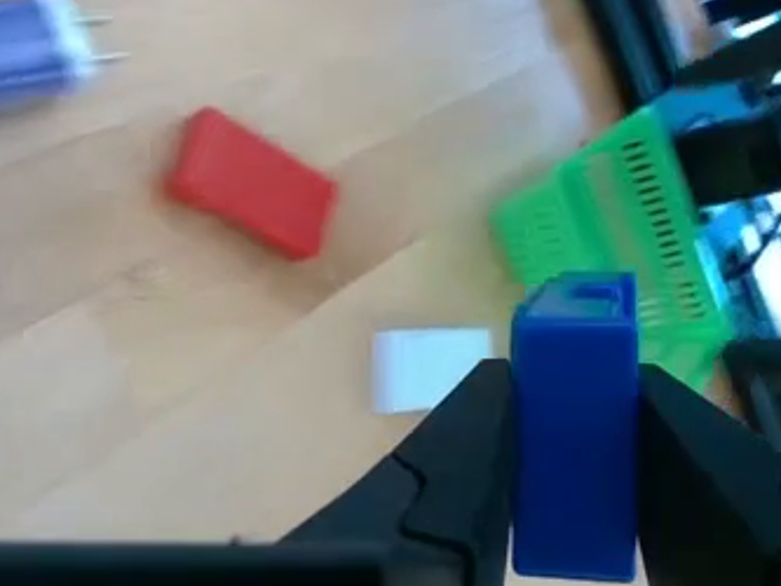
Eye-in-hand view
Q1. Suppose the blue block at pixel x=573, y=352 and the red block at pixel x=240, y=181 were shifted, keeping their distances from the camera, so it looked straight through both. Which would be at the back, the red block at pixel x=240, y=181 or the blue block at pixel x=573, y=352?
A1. The red block.

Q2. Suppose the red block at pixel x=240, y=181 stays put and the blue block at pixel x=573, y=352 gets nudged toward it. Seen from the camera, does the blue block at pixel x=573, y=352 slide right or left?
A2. Left.

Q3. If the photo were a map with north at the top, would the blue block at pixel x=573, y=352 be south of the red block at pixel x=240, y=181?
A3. Yes.

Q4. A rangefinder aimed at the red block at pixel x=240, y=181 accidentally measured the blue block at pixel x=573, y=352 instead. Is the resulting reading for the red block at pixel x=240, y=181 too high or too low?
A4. Too low.

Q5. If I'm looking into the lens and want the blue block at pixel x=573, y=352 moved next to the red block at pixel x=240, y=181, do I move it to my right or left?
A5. Right.

